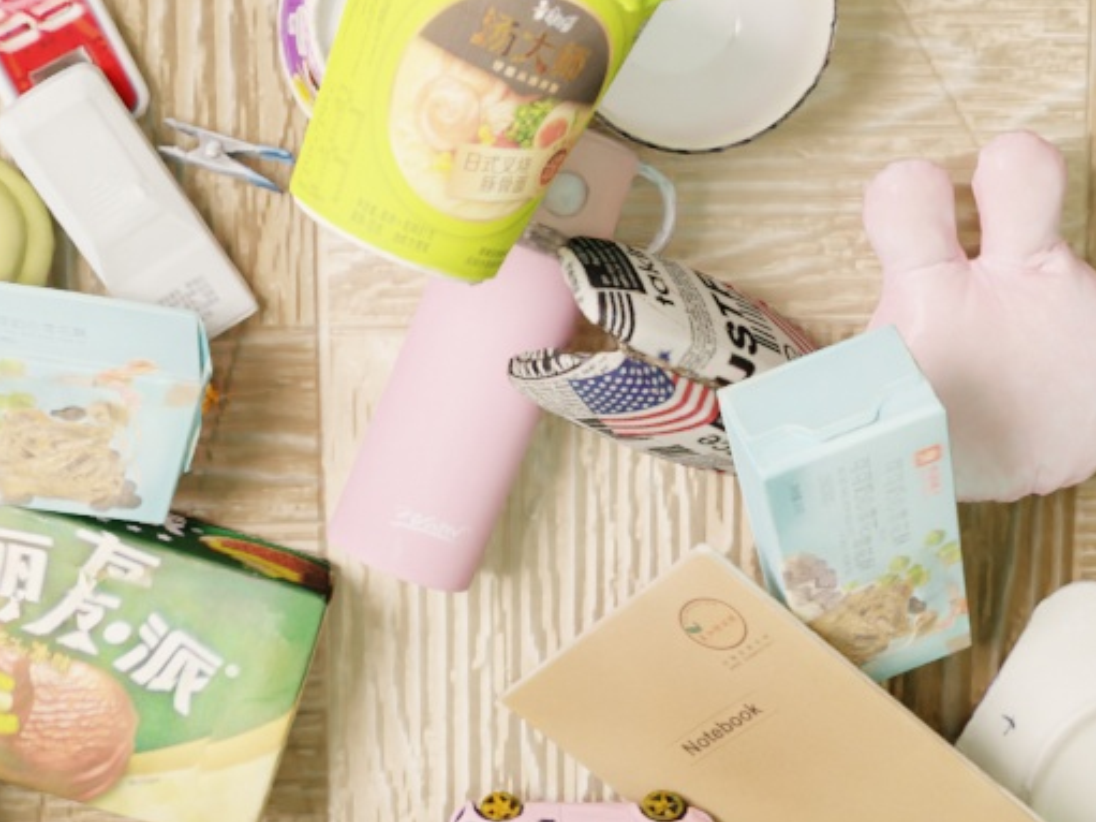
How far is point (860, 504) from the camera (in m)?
0.771
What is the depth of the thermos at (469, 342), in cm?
81.6
